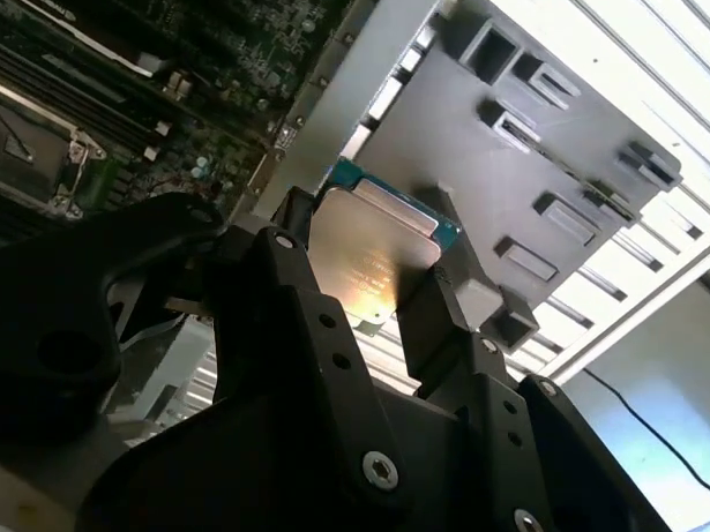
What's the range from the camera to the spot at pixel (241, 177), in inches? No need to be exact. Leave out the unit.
13
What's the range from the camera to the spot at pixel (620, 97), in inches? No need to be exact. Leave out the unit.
13
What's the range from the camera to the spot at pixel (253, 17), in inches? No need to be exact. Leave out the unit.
11
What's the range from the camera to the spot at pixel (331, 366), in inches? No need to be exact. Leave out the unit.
3
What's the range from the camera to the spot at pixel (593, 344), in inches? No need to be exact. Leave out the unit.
18
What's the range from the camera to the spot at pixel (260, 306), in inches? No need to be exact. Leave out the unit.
4
